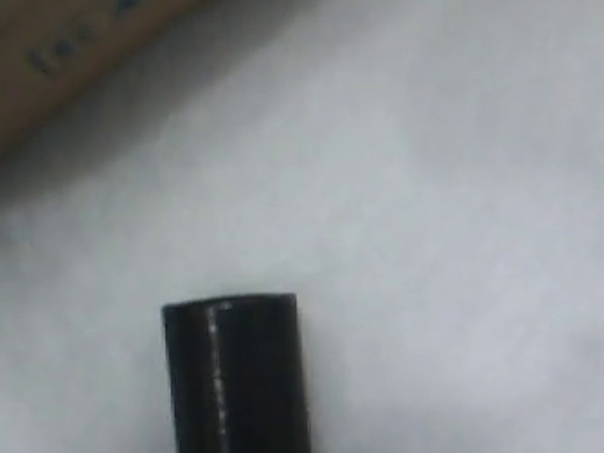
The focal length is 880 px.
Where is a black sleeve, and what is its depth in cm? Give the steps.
Pixel: (239, 417)
Edges: (174, 438), (308, 425)
Size in pixels = √((308 - 174)² + (438 - 425)²) = 135 px
Real size ≈ 1.8 cm
Distance = focal length × real size / size in pixels = 880 × 1.8 / 135 = 11.7 cm
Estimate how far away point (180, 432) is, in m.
0.12
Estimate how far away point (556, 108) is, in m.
0.13
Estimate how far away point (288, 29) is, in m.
0.13
